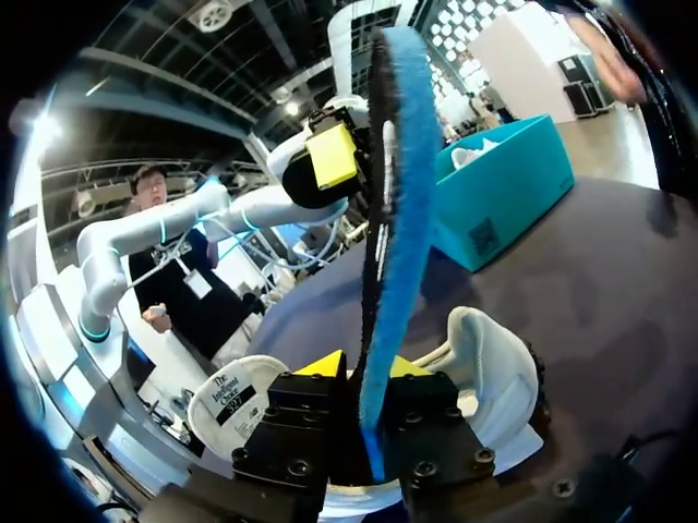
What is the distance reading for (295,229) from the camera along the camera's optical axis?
9.782 feet

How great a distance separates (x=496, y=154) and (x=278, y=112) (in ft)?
23.375

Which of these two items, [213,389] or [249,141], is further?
[249,141]

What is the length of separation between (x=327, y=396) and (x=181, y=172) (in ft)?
23.482

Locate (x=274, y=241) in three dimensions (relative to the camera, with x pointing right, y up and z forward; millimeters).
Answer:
(-2138, 634, 5148)

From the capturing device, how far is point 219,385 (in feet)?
0.316

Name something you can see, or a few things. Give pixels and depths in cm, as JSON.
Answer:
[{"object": "dark square code label", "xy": [480, 233], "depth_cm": 28.7}]

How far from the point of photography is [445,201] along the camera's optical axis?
0.881 ft

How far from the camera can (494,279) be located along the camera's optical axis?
270mm

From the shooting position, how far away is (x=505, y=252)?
295mm

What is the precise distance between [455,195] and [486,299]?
0.447ft

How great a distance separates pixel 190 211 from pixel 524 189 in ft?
2.468

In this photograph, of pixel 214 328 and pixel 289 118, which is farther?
pixel 289 118

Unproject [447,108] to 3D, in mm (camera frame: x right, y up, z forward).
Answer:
(2513, 4814, 5364)

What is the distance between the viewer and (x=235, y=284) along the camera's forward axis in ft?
11.117

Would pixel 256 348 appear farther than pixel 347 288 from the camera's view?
Yes

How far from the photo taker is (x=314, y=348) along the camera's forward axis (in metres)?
0.421

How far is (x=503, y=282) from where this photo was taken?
0.255 metres
